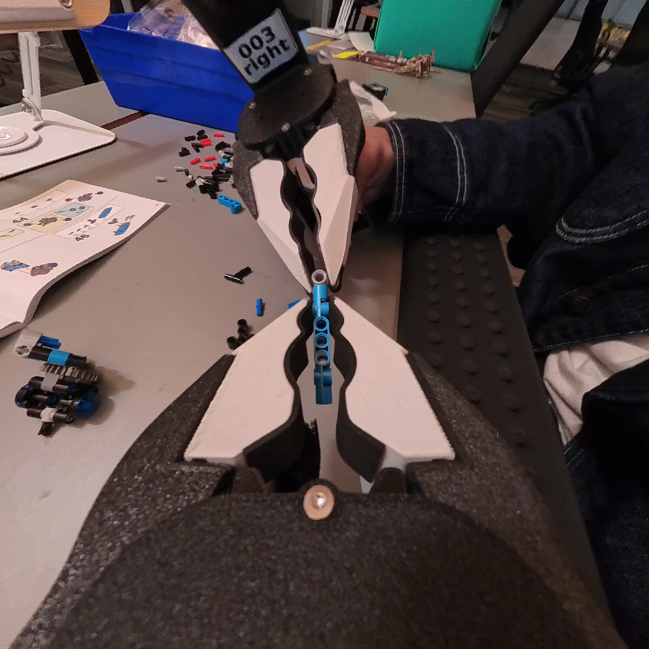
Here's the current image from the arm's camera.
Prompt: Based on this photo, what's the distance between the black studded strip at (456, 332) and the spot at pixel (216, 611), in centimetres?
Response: 21.6

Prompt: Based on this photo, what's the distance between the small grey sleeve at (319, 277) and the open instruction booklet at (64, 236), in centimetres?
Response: 26.9

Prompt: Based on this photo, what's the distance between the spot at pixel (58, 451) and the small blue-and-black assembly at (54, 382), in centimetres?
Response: 4.0

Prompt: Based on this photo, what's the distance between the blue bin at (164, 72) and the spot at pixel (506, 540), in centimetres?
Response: 61.8

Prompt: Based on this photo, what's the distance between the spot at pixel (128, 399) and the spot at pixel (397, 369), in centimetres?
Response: 18.3

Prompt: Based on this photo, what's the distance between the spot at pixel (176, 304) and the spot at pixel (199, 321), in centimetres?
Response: 2.9

